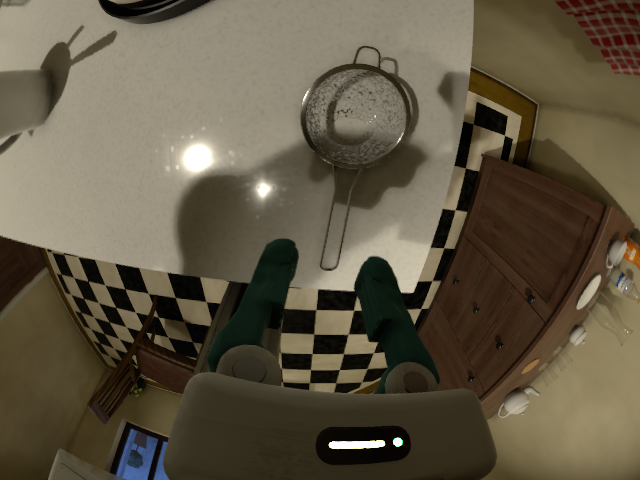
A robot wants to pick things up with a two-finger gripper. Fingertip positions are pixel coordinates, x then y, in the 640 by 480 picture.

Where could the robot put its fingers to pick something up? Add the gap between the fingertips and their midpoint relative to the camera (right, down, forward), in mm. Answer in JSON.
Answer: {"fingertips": [[288, 114], [403, 147]], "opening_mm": 89, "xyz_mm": [21, -80, 163]}

